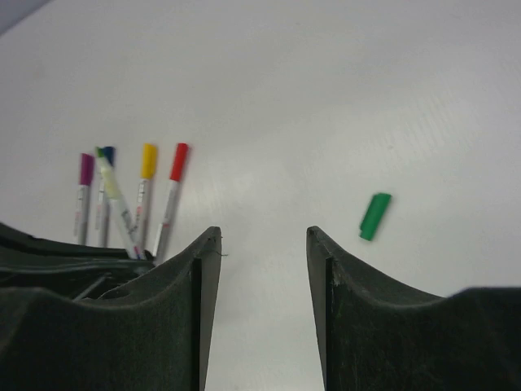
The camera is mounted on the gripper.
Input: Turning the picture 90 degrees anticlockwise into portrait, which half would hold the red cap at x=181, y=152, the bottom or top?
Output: bottom
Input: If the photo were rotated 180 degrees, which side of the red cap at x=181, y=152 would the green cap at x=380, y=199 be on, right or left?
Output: left
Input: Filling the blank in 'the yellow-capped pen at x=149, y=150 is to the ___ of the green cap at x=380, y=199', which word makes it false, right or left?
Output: right
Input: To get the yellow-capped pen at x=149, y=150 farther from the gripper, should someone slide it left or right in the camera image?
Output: left
